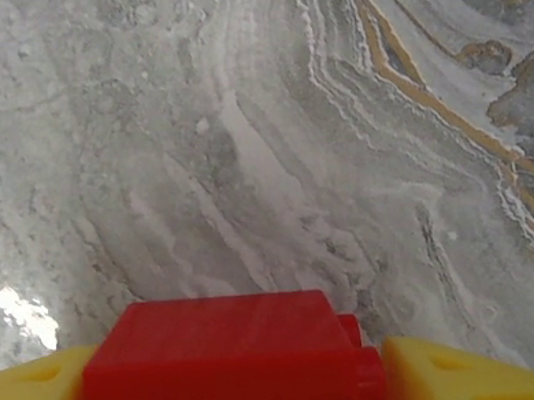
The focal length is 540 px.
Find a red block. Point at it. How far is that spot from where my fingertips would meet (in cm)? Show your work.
Where the fingertips would meet: pixel (244, 366), depth ≈ 9.3 cm
Red block: pixel (244, 392), depth ≈ 7.4 cm
Forward = object depth - fingertip depth = 7.4 - 9.3 = -1.9 cm
Right of the fingertips ≈ 0.0 cm
Down from the fingertips ≈ -0.4 cm
Total distance = √(forward² + right² + down²) = √((-1.9)² + 0.0² + (-0.4)²) = 1.9 cm
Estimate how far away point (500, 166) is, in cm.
10.3
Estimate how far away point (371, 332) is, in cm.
10.5
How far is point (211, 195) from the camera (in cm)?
10.4
